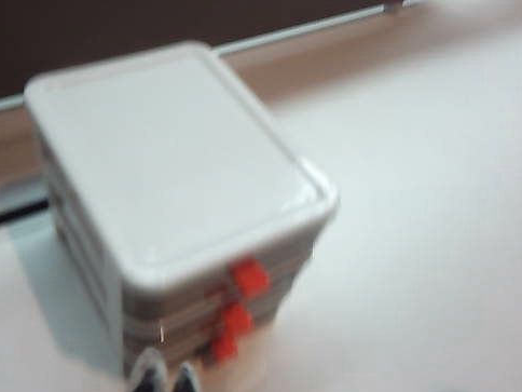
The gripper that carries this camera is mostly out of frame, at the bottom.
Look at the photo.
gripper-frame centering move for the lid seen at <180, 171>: left by 0.4 in, down by 1.6 in
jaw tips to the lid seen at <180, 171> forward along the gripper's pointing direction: 6.9 in
